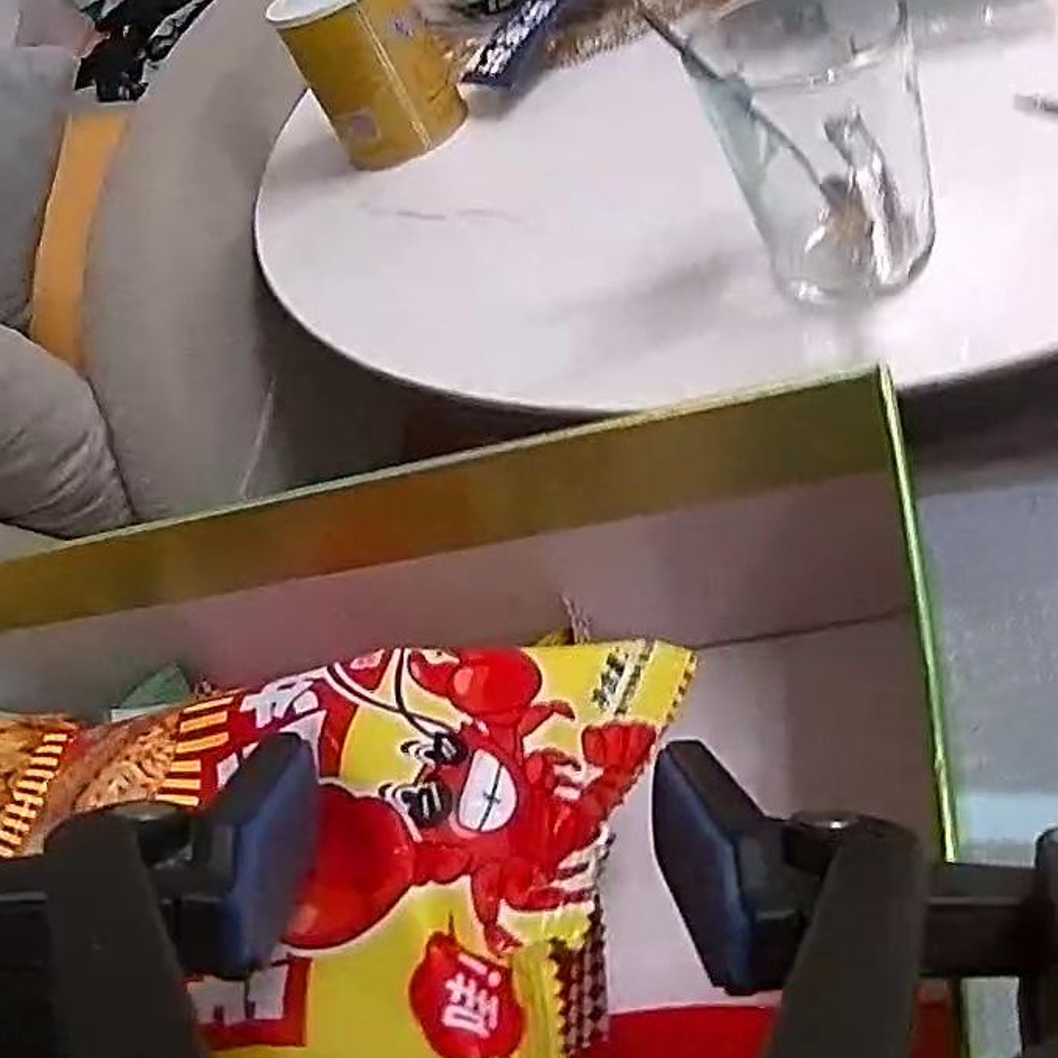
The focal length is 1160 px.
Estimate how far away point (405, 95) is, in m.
0.679
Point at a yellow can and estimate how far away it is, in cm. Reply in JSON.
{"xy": [345, 21], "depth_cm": 64.5}
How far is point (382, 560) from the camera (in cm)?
25.2
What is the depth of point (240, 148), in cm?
75.4
